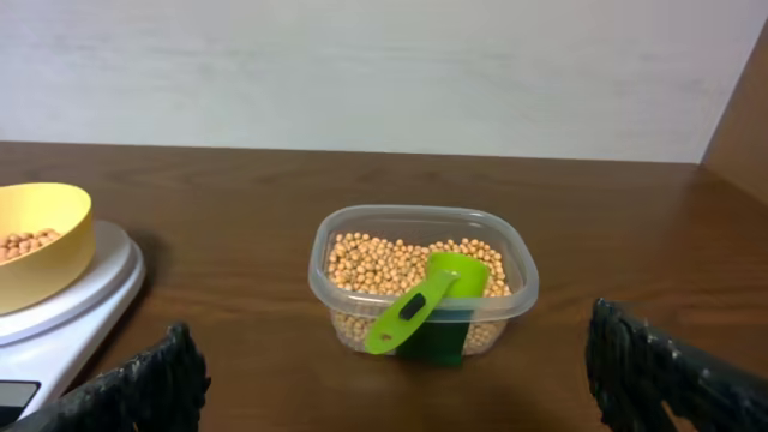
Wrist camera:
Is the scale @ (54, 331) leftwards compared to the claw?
yep
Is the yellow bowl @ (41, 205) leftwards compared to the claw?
yep
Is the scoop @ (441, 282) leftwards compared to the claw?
nope
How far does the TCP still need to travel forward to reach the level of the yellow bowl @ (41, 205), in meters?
0.221 m forward.
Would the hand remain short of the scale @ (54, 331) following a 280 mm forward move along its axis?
nope
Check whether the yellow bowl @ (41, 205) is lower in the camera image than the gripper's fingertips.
Nope.
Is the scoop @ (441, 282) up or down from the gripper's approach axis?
Shift down.
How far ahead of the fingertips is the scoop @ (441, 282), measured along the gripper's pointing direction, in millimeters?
139 mm along the approach axis.
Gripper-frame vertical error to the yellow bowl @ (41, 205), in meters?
Move the gripper 0.056 m down.
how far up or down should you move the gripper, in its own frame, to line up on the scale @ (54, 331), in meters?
It's 0.116 m down.
